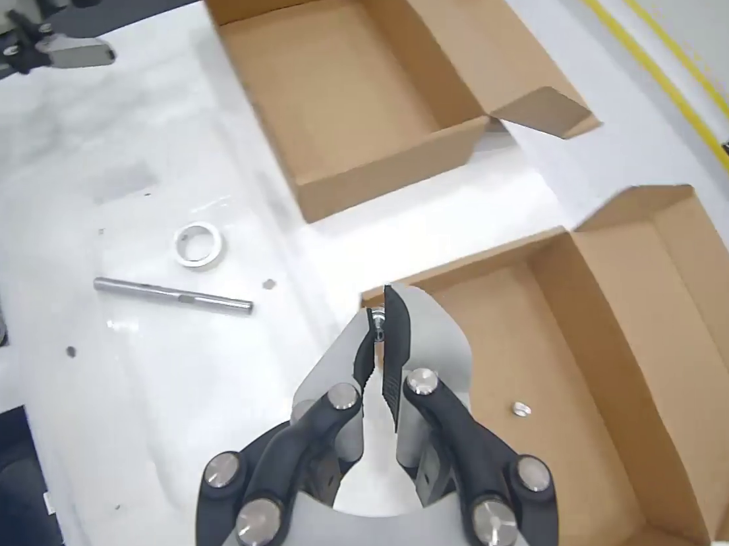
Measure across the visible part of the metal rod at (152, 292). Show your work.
Real size ≈ 16.0 cm
Edges: (94, 283), (252, 309)
Size in the image = √((252 − 94)² + (309 − 283)²) = 160 px
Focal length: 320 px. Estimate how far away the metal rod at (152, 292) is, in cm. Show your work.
Depth = focal length × real size / size in the image = 320 × 16.0 / 160 = 32.0 cm
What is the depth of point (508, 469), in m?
0.07
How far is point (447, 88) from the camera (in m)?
0.35
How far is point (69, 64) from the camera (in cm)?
23.8
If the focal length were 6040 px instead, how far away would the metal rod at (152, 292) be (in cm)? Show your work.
Depth = focal length × real size / size in the image = 6040 × 16.0 / 160 = 604.0 cm
